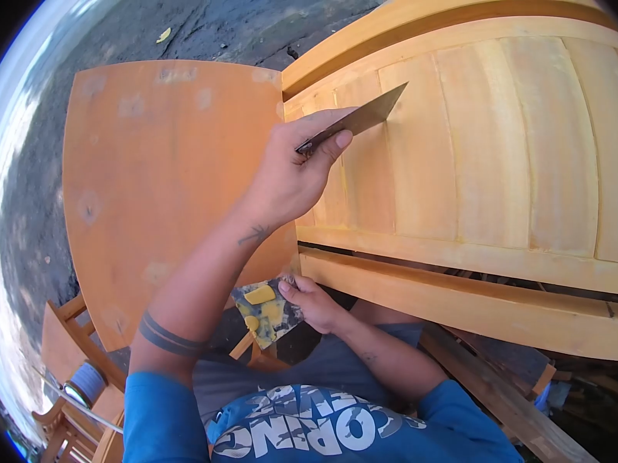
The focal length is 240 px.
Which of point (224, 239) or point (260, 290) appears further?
point (260, 290)

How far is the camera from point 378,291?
299 millimetres

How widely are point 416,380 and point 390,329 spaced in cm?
10.0

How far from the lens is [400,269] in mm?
293

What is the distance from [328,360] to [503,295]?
32.6 cm

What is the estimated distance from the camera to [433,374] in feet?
0.94

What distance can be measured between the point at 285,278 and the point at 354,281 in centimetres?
10.5

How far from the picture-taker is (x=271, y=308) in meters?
0.35

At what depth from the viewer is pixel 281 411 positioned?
0.24m

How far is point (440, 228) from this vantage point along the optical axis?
8.47 inches

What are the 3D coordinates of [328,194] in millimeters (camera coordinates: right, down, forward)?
(28, -54, 344)

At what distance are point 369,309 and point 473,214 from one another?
0.925 ft

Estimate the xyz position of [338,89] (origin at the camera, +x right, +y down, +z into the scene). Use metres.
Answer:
(0.039, -0.196, 0.284)

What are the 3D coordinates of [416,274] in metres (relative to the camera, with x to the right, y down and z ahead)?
(0.131, 0.052, 0.269)

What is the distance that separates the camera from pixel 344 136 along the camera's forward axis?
193 mm

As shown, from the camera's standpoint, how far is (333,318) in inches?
12.70

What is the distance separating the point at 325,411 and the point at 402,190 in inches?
11.57

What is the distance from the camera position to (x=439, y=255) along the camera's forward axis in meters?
0.22

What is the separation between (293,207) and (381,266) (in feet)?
0.59
